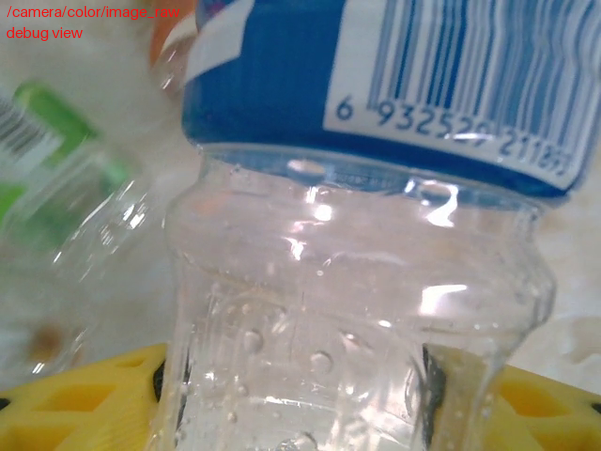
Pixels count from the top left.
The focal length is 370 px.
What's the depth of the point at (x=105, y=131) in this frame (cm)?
19.8 cm
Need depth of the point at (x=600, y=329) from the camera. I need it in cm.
23.2 cm
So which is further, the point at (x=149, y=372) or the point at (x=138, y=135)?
the point at (x=138, y=135)
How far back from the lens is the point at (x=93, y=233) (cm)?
18.4 cm
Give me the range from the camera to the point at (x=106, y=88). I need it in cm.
20.3 cm
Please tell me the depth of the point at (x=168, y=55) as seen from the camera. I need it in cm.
16.0 cm
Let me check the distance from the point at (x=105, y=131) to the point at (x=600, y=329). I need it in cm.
32.0 cm
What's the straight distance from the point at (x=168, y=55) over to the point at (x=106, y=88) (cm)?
6.5 cm
